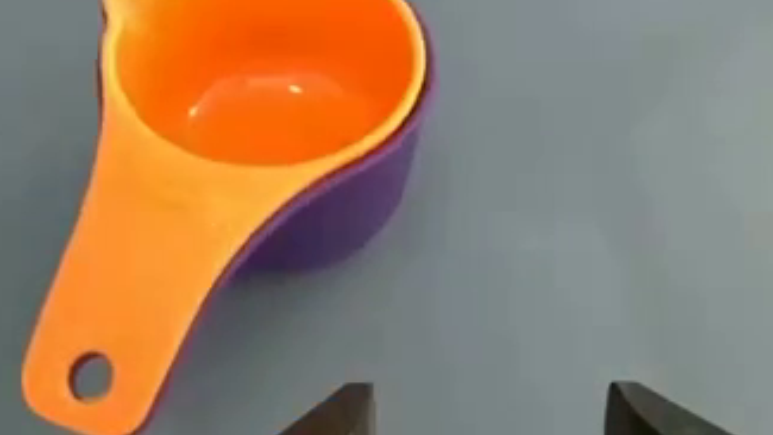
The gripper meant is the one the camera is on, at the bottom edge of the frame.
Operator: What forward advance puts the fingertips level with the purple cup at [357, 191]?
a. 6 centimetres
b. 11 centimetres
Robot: b.
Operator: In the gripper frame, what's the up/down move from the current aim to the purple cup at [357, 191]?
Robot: Up by 1 centimetre.
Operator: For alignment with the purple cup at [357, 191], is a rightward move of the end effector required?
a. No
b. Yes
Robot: a.
